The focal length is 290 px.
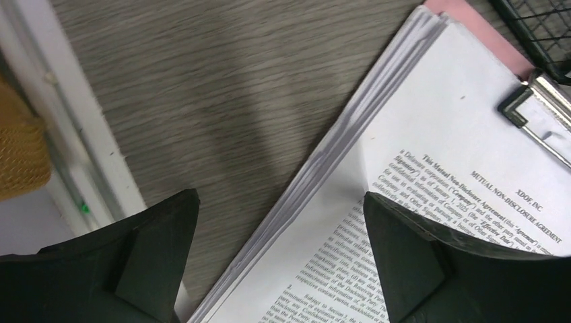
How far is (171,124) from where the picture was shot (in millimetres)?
145

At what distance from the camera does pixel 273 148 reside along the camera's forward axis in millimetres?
151

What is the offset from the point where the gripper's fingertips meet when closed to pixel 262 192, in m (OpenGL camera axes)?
(-0.009, 0.002, -0.008)

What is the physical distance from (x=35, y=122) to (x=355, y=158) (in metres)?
0.163

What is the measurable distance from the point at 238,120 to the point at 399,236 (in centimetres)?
9.1

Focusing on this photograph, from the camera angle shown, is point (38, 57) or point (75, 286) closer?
point (75, 286)

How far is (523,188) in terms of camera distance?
158mm

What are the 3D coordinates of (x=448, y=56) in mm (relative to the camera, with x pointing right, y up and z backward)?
(77, 50, -137)

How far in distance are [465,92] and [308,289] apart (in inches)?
5.34

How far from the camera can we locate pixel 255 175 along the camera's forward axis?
0.154 metres

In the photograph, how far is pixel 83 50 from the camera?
13.4cm

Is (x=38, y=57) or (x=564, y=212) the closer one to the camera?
(x=38, y=57)

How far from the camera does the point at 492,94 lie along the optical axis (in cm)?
14.2

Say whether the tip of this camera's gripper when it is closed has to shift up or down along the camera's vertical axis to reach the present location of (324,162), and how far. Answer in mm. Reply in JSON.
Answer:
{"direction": "up", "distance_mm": 18}

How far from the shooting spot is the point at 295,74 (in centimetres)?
14.1

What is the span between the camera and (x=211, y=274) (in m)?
0.170

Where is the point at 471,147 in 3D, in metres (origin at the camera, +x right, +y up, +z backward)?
(0.097, 0.008, -0.150)

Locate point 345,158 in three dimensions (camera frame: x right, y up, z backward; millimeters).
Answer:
(31, 2, -150)

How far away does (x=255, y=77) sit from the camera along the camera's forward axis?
140 mm

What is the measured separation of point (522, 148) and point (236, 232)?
0.524 ft

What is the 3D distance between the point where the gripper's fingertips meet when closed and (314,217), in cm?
2.4

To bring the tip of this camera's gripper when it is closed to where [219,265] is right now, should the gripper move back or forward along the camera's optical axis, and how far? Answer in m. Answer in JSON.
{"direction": "forward", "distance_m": 0.019}

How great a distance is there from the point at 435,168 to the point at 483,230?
50 millimetres

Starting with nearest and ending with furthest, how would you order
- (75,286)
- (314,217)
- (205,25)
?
(75,286), (205,25), (314,217)

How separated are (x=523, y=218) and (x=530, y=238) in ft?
0.051

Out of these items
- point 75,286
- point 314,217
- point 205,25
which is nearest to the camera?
point 75,286
